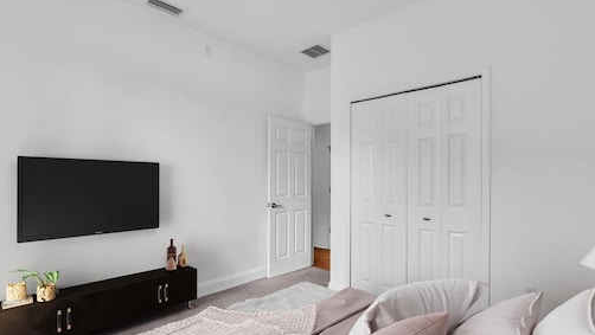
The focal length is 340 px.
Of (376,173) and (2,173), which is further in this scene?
(376,173)

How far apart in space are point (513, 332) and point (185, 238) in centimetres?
322

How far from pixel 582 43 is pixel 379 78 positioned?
5.21 feet

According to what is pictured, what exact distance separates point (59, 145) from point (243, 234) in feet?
7.17

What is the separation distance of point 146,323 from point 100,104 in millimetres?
2038

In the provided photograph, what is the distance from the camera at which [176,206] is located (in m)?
3.59

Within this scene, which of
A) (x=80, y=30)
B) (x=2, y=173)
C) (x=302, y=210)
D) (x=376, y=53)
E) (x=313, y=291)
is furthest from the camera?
(x=302, y=210)

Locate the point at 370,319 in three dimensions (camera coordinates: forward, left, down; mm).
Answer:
(1224, -269, 562)

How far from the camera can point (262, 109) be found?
14.7ft

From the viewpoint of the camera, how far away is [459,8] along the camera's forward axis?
9.81 ft

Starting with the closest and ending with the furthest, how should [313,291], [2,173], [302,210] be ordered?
[313,291], [2,173], [302,210]

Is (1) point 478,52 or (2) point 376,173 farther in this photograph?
(2) point 376,173

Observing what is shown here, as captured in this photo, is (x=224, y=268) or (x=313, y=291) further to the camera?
(x=224, y=268)

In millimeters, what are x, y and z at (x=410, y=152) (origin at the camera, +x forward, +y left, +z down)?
(3228, -1077, -142)

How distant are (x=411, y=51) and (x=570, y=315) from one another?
108 inches

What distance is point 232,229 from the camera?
13.4ft

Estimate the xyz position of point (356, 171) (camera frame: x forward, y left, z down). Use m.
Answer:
(3.66, -0.64, 0.04)

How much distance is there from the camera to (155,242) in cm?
341

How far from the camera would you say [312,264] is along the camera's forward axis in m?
5.02

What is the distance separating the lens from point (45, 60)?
9.15 feet

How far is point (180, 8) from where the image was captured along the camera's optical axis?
3.39 m

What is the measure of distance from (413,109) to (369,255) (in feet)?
5.05

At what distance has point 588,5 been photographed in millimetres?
2377
